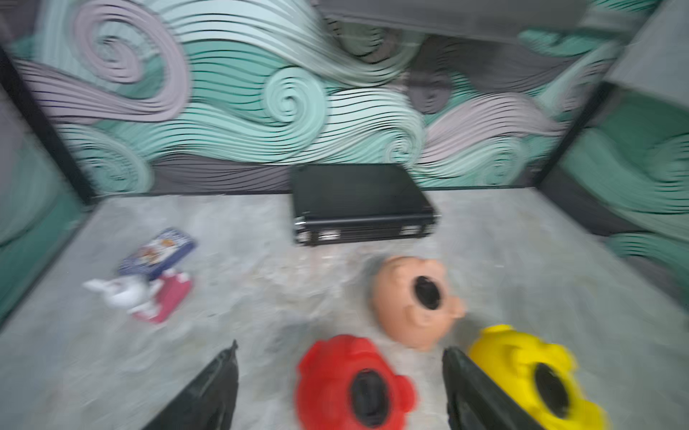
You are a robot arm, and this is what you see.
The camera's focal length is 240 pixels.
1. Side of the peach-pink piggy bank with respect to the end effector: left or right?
right
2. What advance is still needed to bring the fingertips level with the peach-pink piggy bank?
about 6 inches
